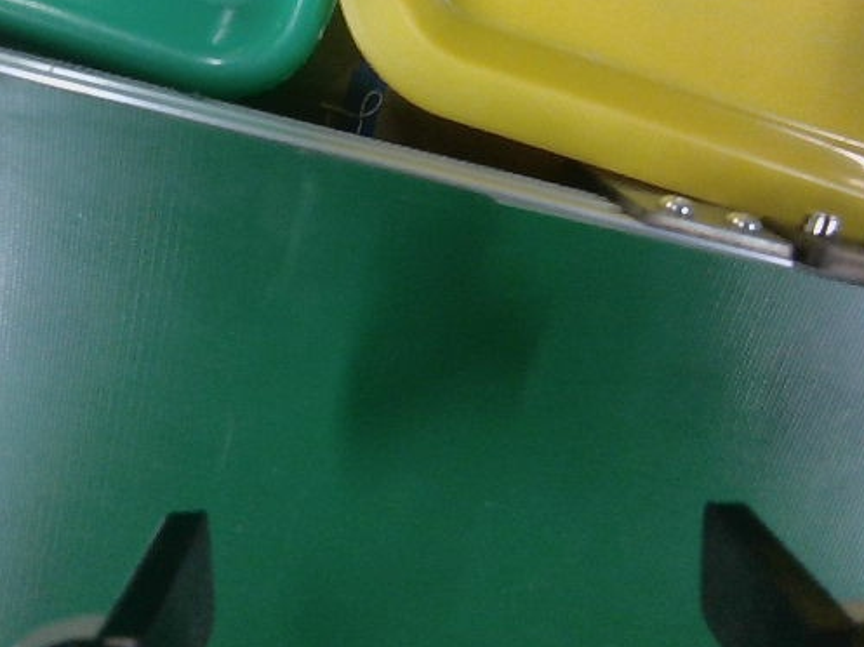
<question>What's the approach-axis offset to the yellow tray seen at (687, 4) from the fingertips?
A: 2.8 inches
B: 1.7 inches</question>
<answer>A</answer>
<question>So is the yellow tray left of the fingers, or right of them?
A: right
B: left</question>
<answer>A</answer>
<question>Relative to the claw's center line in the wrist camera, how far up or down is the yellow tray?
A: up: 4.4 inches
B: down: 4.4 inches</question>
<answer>A</answer>
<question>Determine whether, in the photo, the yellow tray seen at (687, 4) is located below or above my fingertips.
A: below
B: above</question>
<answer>B</answer>
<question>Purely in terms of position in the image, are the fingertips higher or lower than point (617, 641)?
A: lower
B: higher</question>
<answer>B</answer>
